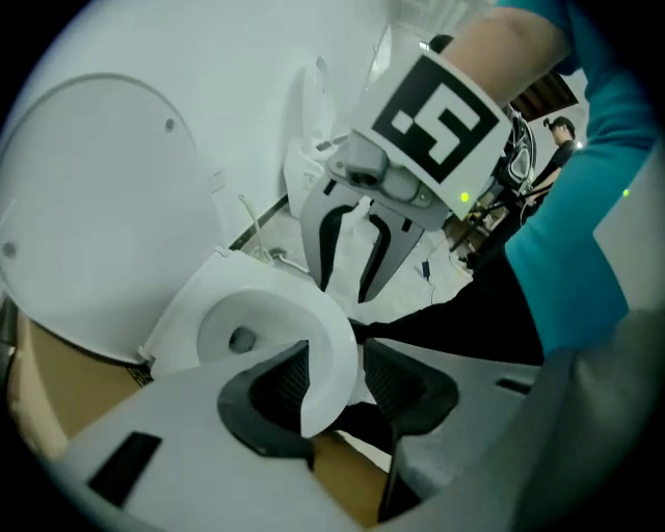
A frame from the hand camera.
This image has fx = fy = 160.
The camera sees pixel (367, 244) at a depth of 114 cm.
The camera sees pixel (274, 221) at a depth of 103 cm.
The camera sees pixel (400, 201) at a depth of 11 cm.
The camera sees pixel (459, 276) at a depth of 125 cm.
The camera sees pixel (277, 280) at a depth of 41 cm.
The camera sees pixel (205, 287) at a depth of 34 cm.
